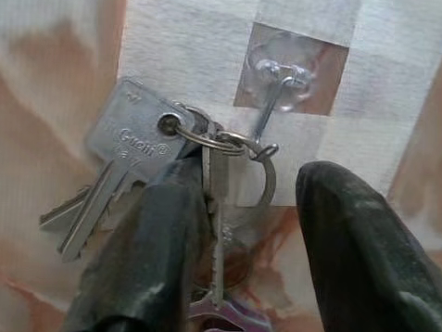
Work out how far point (8, 200) is from the camera's viewpoint. Answer in a sentence. The camera is 10 centimeters from point (8, 200).
Compute the depth of the keys at (119, 179) in camera coordinates. Tell me briefly. Close to 11 centimeters.
Estimate the camera's range to point (119, 140). Answer in a sentence. Point (119, 140) sits about 10 centimeters away.
Estimate the true distance between the keys at (119, 179) and point (101, 150). Tell me briefly. Around 1 centimeter.
